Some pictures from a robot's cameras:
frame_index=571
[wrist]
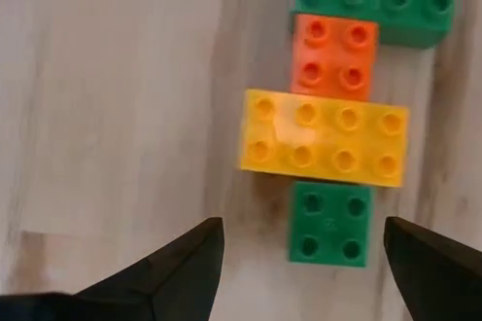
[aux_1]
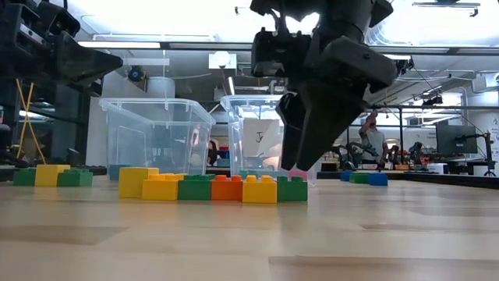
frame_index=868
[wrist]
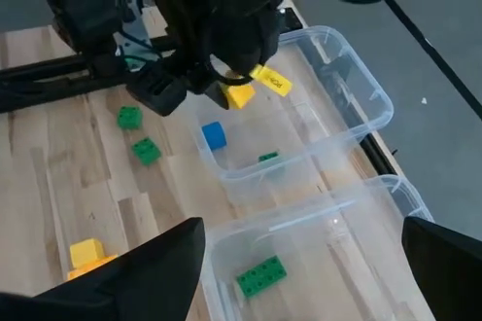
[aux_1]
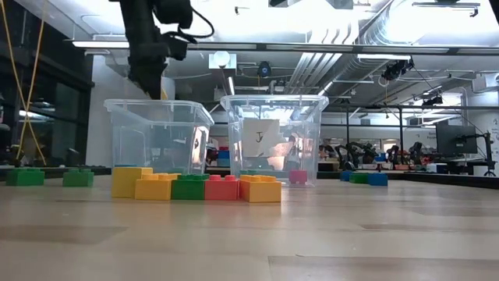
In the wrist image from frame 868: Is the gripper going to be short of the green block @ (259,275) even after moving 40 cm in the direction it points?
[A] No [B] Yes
A
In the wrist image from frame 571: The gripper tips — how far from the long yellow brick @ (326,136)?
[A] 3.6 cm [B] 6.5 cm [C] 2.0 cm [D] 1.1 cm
A
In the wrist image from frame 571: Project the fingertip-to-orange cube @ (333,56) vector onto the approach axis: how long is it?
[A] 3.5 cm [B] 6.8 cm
A
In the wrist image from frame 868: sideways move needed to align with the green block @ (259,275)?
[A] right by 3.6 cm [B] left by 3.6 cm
B
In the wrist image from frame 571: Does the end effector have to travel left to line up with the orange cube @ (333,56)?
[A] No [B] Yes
A
